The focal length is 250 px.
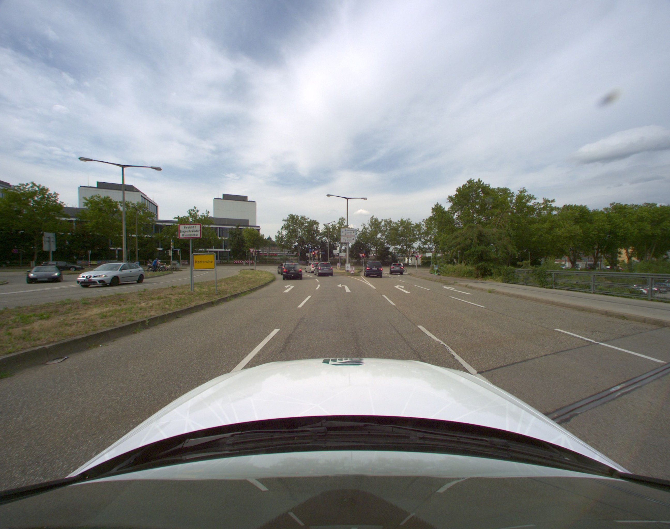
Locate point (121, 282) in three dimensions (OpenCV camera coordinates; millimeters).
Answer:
(-13534, 1209, 15579)

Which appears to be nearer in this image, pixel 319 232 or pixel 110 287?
pixel 110 287

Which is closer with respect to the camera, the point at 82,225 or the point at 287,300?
the point at 287,300

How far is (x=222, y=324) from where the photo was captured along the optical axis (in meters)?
6.25

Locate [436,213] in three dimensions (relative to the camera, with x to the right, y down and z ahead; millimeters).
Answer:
(23492, -11822, 60548)

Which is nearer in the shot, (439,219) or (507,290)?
(507,290)

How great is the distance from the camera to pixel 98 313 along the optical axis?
6.02 metres

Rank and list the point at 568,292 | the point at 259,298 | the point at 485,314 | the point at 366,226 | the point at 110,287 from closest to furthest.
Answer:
the point at 485,314 → the point at 259,298 → the point at 568,292 → the point at 110,287 → the point at 366,226

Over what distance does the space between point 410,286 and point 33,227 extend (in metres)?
62.4

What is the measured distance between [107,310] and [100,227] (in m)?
53.8

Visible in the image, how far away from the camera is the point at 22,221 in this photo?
142 ft

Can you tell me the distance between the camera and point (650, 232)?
72.2 m

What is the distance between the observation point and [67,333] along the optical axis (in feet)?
15.1

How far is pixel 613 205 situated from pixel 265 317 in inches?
4573

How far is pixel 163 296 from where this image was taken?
9.01 m

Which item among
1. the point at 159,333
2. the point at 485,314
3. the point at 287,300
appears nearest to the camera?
the point at 159,333

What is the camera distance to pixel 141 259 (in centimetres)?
5242

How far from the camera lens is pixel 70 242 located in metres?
51.4

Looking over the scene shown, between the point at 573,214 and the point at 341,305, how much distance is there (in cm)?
9068

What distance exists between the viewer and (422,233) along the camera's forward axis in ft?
253

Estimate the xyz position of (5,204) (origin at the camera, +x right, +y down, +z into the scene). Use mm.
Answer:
(-53931, -9278, 40479)

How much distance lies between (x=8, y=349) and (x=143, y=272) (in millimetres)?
16574

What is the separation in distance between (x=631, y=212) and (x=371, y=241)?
259 ft
